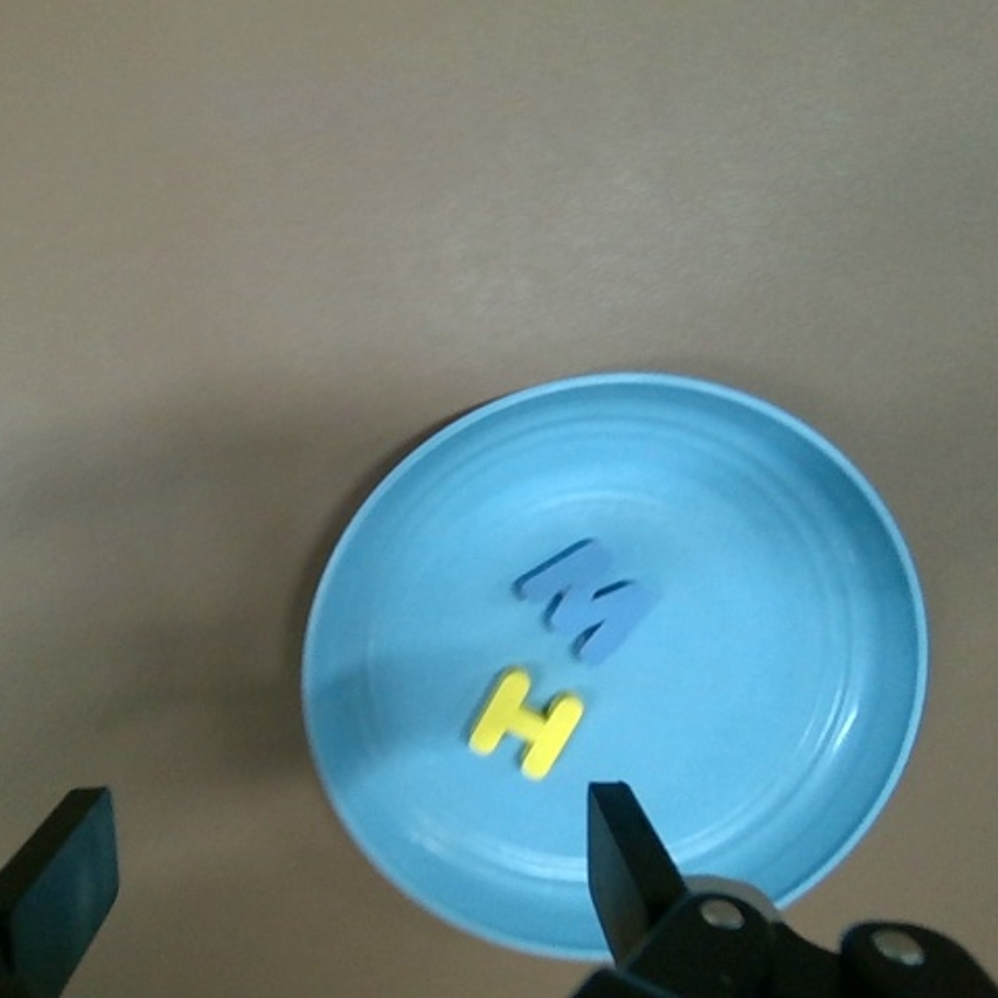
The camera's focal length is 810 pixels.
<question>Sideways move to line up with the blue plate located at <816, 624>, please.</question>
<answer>Looks like 0.150 m right.</answer>
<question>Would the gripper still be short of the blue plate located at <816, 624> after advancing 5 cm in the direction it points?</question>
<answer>Yes</answer>
